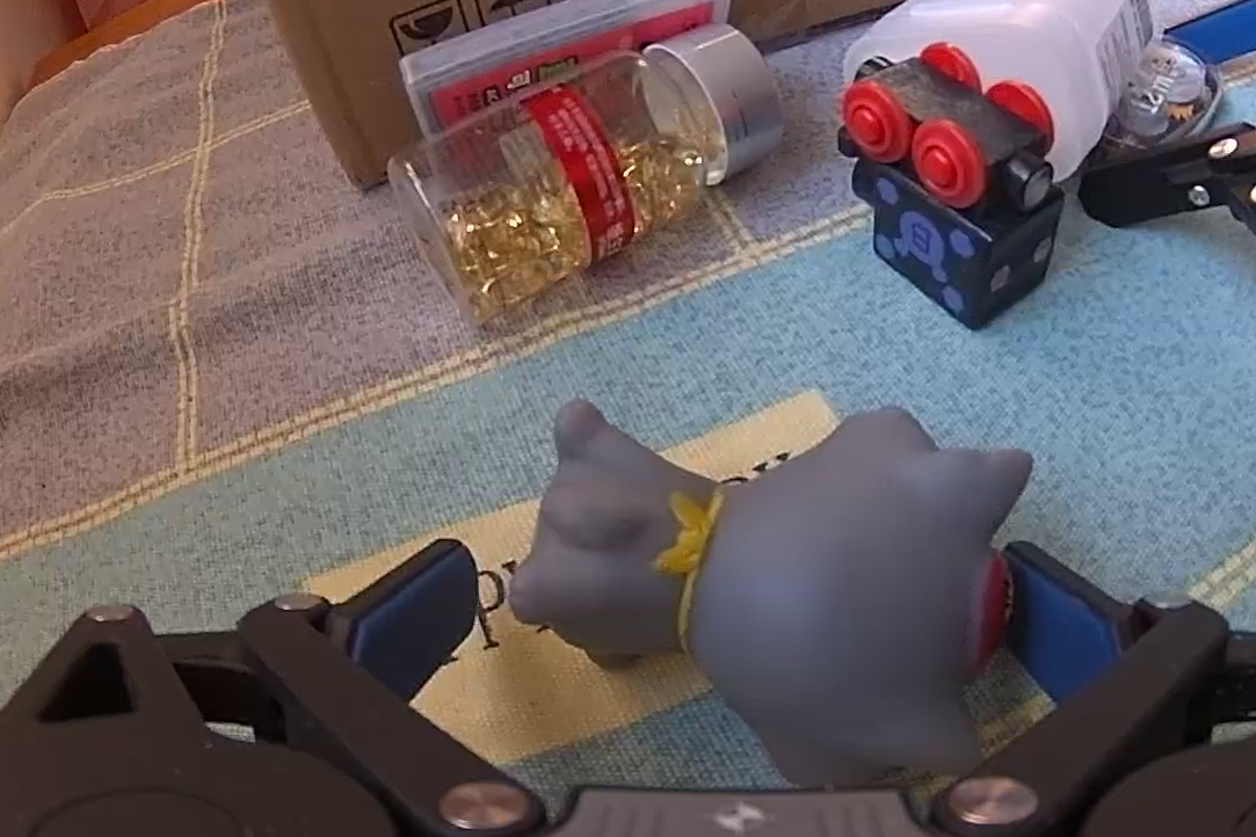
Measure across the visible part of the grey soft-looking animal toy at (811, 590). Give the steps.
Physical size ~ 7.0 cm
Endpoints: (535, 540), (1003, 625)
Apparent size = sqrt((1003 - 535)**2 + (625 - 540)**2) = 476 px
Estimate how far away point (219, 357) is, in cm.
20.4
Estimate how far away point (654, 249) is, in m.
0.22
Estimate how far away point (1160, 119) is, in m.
0.22
